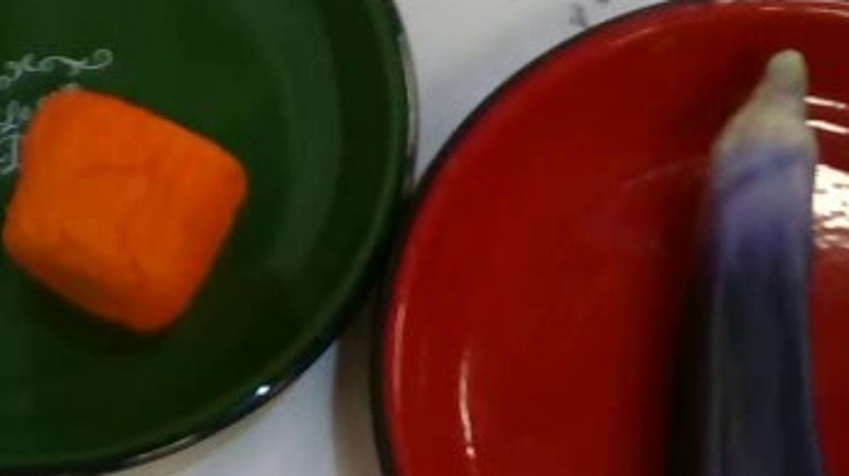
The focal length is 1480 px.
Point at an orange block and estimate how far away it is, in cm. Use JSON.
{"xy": [126, 199], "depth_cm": 39.0}
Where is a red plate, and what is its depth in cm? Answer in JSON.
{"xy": [545, 249], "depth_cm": 44.3}
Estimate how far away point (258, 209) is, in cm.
44.2
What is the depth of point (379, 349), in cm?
40.0
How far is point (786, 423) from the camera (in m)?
0.393
